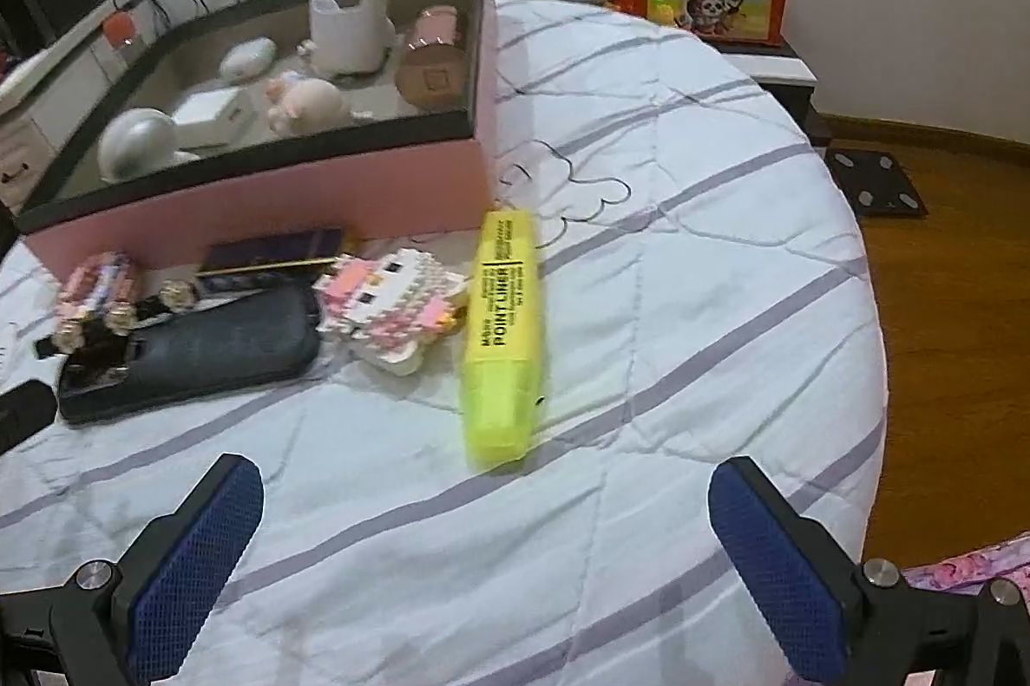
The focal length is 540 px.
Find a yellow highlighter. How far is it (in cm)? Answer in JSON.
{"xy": [503, 367], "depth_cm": 17.2}
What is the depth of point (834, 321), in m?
0.173
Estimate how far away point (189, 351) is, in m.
0.203
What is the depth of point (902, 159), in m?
1.190
